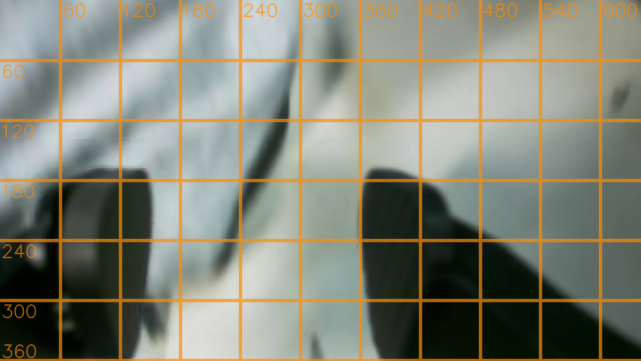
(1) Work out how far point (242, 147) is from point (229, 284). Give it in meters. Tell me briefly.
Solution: Straight line: 0.057 meters.
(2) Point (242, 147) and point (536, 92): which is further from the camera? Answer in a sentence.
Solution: The farther one is point (536, 92).
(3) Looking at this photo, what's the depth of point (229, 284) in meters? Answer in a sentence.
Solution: The depth is 0.178 meters.
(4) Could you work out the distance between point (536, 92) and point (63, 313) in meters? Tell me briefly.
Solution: ~0.216 meters
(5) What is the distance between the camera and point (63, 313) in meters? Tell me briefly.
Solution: Depth: 0.077 meters.
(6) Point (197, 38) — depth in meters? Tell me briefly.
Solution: Depth: 0.203 meters.
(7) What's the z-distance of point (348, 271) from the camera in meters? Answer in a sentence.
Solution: The depth is 0.191 meters.
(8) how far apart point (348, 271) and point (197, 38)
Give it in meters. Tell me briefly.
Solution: Around 0.119 meters, point to point.
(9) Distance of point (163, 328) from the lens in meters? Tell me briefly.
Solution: Looks like 0.168 meters.
